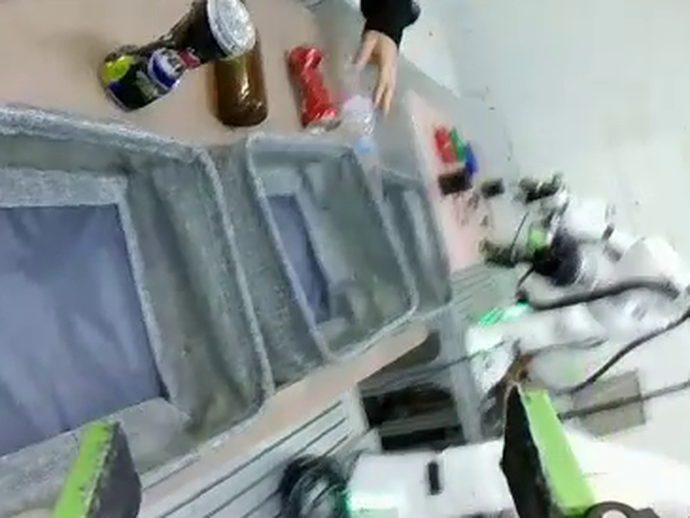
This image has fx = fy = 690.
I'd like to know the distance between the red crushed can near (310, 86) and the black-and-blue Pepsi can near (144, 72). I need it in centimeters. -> 42.2
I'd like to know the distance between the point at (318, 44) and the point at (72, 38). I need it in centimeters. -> 63.5
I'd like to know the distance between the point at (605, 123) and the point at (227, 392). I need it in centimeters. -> 335.3
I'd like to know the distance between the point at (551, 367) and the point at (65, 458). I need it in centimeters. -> 242.2
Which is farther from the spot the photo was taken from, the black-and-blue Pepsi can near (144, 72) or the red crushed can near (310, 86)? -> red crushed can
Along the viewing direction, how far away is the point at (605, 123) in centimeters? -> 342.6
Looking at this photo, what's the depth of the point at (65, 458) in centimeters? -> 41.4
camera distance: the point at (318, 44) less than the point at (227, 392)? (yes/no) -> no
